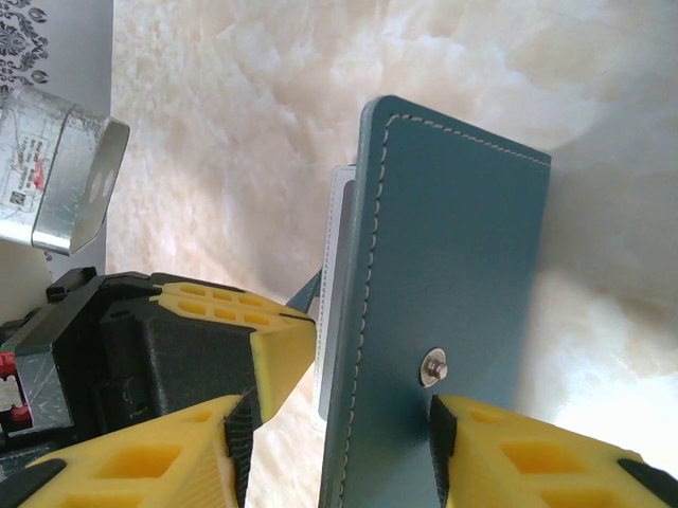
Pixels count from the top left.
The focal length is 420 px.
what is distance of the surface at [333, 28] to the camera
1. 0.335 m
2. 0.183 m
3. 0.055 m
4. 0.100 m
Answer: 2
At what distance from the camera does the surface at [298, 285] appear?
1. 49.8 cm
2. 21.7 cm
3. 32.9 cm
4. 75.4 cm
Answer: 2
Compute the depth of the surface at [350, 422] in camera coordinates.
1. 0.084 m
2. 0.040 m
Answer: 1
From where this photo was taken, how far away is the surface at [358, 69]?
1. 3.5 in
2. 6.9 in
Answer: 2
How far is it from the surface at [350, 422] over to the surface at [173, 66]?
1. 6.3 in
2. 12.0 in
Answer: 2
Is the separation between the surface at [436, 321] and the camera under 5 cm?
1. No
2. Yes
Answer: 1
